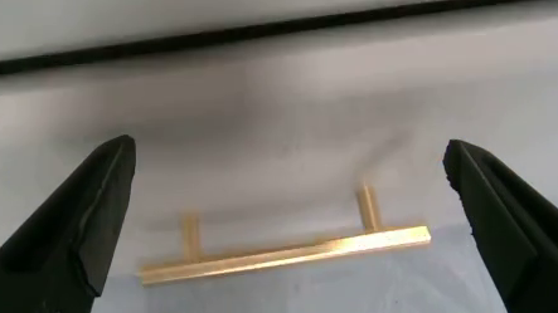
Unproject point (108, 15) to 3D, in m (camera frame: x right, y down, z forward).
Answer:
(-0.057, -0.047, 0.135)

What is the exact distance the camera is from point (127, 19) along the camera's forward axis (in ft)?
0.454

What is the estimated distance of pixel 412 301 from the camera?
0.631 meters

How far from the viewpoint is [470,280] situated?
640 mm

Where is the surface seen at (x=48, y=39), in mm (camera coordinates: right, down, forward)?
(-78, -40, 136)

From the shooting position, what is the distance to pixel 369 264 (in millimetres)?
646

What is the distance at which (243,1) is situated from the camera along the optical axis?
0.143m

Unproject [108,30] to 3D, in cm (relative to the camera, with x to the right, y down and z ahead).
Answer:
(-5.9, -4.4, 14.0)

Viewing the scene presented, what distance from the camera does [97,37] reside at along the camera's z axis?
5.61 inches

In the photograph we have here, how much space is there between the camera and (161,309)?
63.1 cm

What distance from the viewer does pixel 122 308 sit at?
0.631 metres

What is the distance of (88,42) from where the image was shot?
0.471ft
